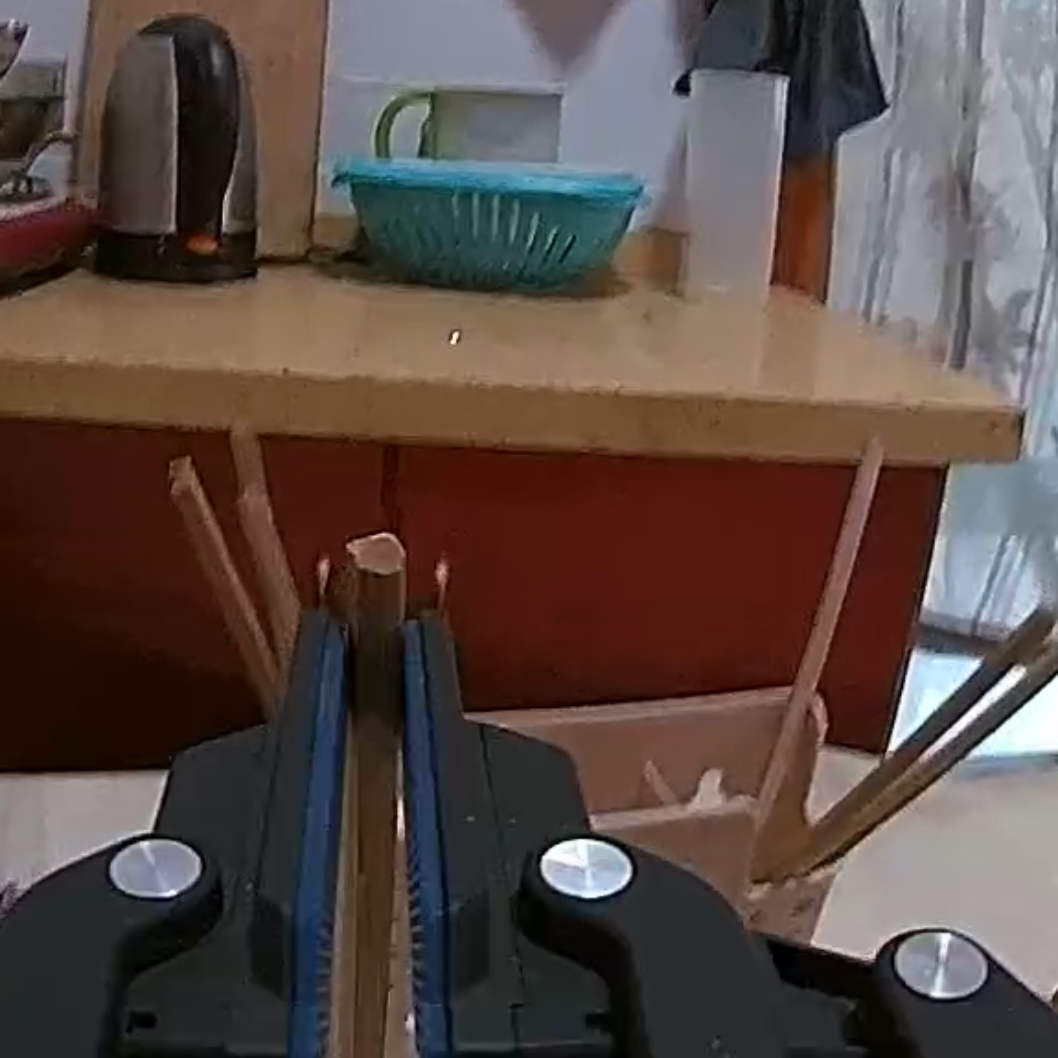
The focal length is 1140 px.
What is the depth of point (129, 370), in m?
0.670
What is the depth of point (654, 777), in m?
0.373
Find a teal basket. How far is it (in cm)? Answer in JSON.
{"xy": [442, 223], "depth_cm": 96.6}
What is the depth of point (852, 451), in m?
0.656
